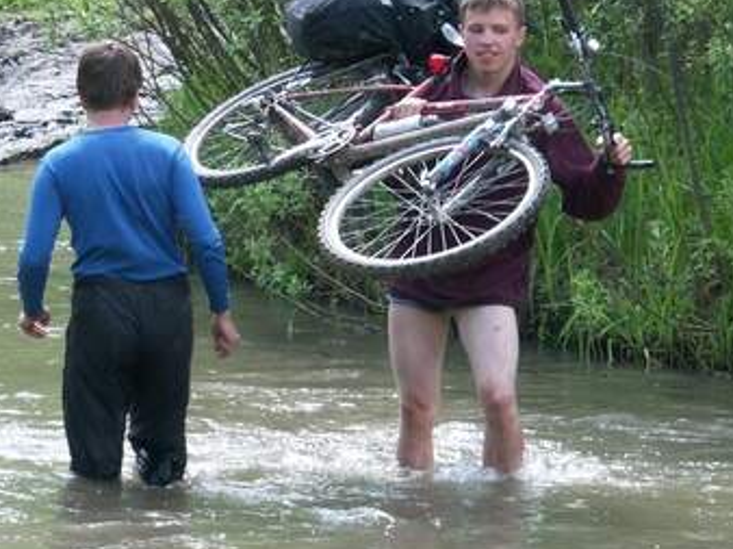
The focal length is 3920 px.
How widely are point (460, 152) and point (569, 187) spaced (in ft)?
1.68

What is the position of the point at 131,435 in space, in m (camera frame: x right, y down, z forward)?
(-0.76, 0.52, 12.74)

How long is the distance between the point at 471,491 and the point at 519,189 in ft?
3.36

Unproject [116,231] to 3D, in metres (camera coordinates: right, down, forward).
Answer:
(-0.77, -0.13, 12.01)

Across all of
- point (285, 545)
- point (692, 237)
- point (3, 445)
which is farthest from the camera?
point (692, 237)

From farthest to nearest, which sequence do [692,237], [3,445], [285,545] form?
[692,237]
[3,445]
[285,545]

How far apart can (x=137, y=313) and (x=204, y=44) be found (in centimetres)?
841

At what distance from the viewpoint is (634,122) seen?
17.2 metres

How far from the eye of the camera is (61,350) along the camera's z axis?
1765 centimetres

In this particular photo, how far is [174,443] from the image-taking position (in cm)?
1263

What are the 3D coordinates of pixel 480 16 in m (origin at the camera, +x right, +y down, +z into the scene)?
(0.36, -0.81, 12.29)

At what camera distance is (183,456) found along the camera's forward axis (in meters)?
12.7

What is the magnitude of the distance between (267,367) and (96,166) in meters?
5.29

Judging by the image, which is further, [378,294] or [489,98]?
[378,294]

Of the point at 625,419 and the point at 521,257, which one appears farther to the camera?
the point at 625,419

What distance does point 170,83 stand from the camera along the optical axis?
25.6 meters

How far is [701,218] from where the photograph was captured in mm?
16423

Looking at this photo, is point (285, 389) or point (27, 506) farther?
point (285, 389)

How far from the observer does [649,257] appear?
1680cm

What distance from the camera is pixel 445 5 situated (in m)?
14.9

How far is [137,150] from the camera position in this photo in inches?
475

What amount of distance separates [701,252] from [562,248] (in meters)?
1.24

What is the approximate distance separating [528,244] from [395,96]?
2.32 metres
